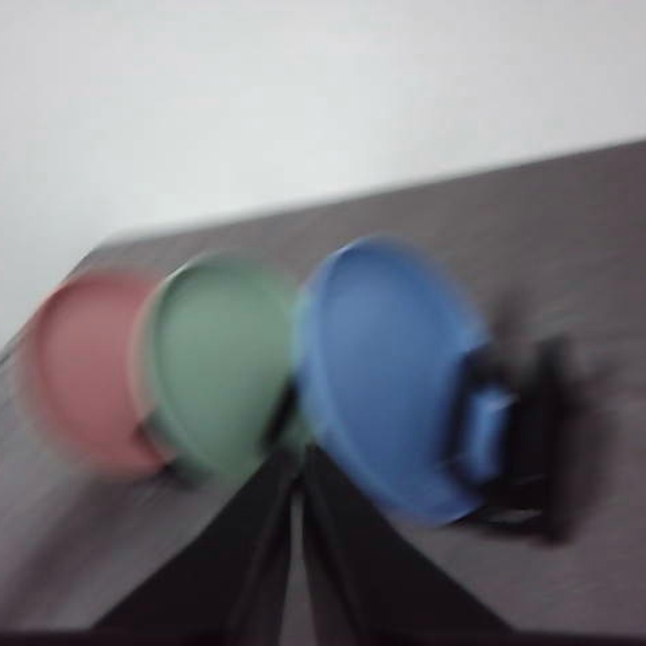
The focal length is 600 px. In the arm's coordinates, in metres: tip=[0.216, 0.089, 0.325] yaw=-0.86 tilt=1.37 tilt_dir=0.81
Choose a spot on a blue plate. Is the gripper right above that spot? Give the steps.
Blue plate: at (385, 370)
Spot straight below the gripper: below the image
Error right in the image ≈ -0.023 m
Error up in the image ≈ 0.259 m
Image right, in the arm's axes = (cos(yaw), sin(yaw)) = (cos(-0.86), sin(-0.86)) = (0.652, -0.758)
Image up, in the arm's axes = (-sin(yaw), cos(yaw)) = (0.758, 0.652)
Move = error right × image right + error up × image up = -0.023 × (0.652, -0.758) + 0.259 × (0.758, 0.652) = (0.181, 0.186) m
Goal = tip + move = (0.216, 0.089) + (0.181, 0.186) = (0.397, 0.275) m
Distance to move = √(0.181² + 0.186²) = 0.260 m
Lined up (within 0.02 m)? 0.260 ≥ 0.02, so no
